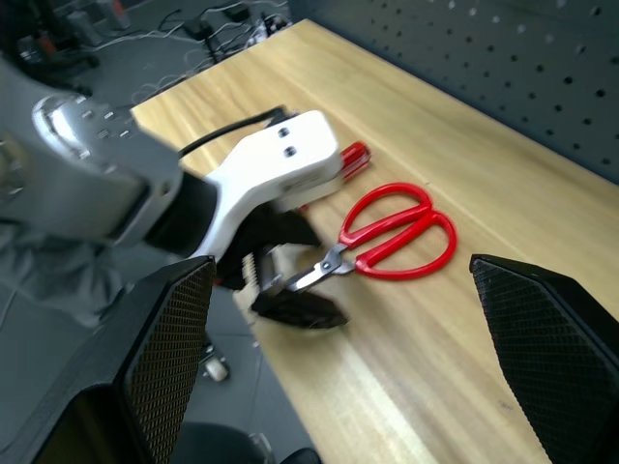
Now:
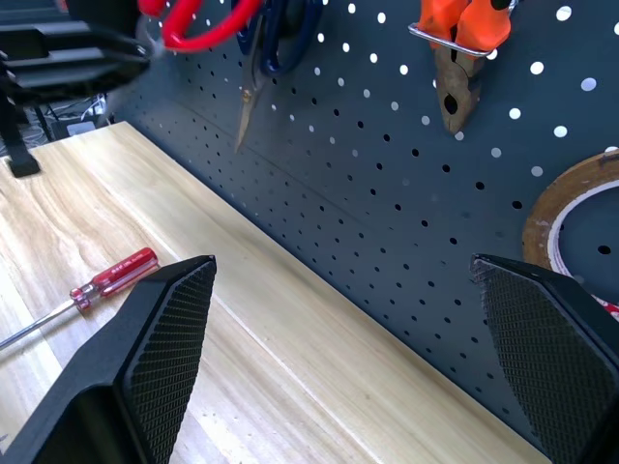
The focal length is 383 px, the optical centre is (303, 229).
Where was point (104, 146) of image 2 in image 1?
[290, 47]
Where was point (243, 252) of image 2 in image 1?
[469, 144]
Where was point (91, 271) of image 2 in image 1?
hidden
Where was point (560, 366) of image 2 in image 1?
on the gripper
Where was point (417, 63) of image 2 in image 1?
out of view
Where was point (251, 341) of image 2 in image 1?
[498, 245]
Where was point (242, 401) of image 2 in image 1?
hidden
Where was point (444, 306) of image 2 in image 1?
out of view
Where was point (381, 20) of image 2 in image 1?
out of view
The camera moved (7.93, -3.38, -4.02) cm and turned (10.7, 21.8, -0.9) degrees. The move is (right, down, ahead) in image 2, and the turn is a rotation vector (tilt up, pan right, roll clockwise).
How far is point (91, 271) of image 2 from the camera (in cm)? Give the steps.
Match in image 1: hidden, so can't triangulate
Estimated depth ≈ 40.1 cm
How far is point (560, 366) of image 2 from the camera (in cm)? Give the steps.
Match in image 1: it moves with the camera, so can't triangulate
Estimated depth ≈ 6.9 cm
